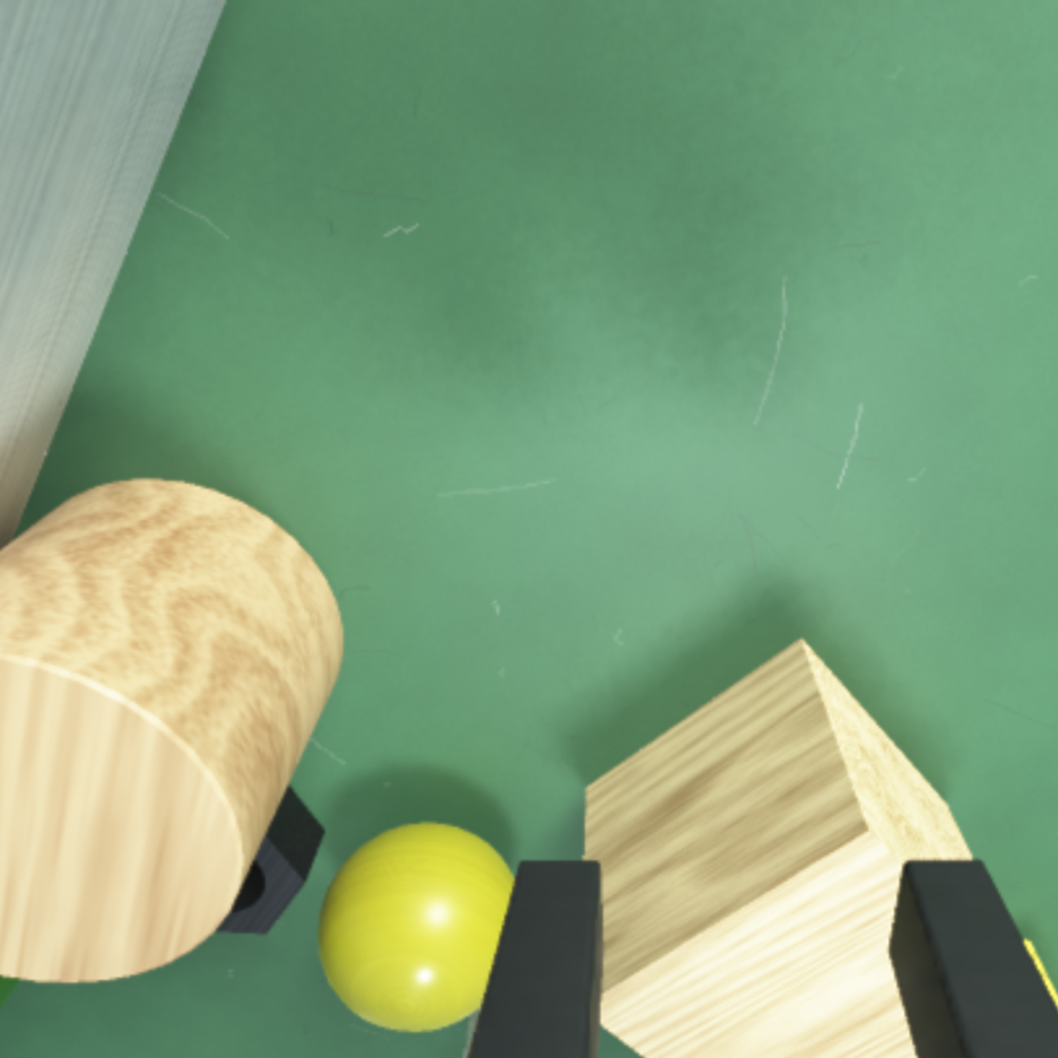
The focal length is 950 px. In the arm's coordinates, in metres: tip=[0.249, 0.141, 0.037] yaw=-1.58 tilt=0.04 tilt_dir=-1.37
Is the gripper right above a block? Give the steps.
Block: pixel (765, 903)
Going straight down, the gripper lands at: (683, 528)
Offset right in the picture ≈ 0.009 m
Offset up in the picture ≈ -0.040 m
Picture right, in the arm's axes = (cos(yaw), sin(yaw)) = (cos(-1.58), sin(-1.58)) = (-0.009, -1.000)
Picture up, in the arm's axes = (-sin(yaw), cos(yaw)) = (1.000, -0.009)
Move = offset right × picture right + offset up × picture up = 0.009 × (-0.009, -1.000) + (-0.040) × (1.000, -0.009) = (-0.040, -0.009) m
New position = tip + move = (0.249, 0.141) + (-0.040, -0.009) = (0.209, 0.132) m
Distance to move = √((-0.040)² + (-0.009)²) = 0.041 m
Lined up (within 0.02 m)? 0.041 ≥ 0.02, so no
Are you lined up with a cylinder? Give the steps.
Cylinder: pixel (84, 736)
Going straight down, the gripper lands at: (683, 528)
Offset right in the picture ≈ -0.086 m
Offset up in the picture ≈ -0.002 m
Picture right, in the arm's axes = (cos(yaw), sin(yaw)) = (cos(-1.58), sin(-1.58)) = (-0.009, -1.000)
Picture up, in the arm's axes = (-sin(yaw), cos(yaw)) = (1.000, -0.009)
Move = offset right × picture right + offset up × picture up = -0.086 × (-0.009, -1.000) + (-0.002) × (1.000, -0.009) = (-0.001, 0.086) m
New position = tip + move = (0.249, 0.141) + (-0.001, 0.086) = (0.248, 0.227) m
Distance to move = √((-0.001)² + 0.086²) = 0.086 m
Lined up (within 0.02 m)? 0.086 ≥ 0.02, so no
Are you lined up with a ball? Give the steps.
Ball: pixel (414, 926)
Going straight down, the gripper lands at: (683, 528)
Offset right in the picture ≈ -0.054 m
Offset up in the picture ≈ -0.068 m
Picture right, in the arm's axes = (cos(yaw), sin(yaw)) = (cos(-1.58), sin(-1.58)) = (-0.009, -1.000)
Picture up, in the arm's axes = (-sin(yaw), cos(yaw)) = (1.000, -0.009)
Move = offset right × picture right + offset up × picture up = -0.054 × (-0.009, -1.000) + (-0.068) × (1.000, -0.009) = (-0.068, 0.055) m
New position = tip + move = (0.249, 0.141) + (-0.068, 0.055) = (0.181, 0.196) m
Distance to move = √((-0.068)² + 0.055²) = 0.087 m
Lined up (within 0.02 m)? 0.087 ≥ 0.02, so no
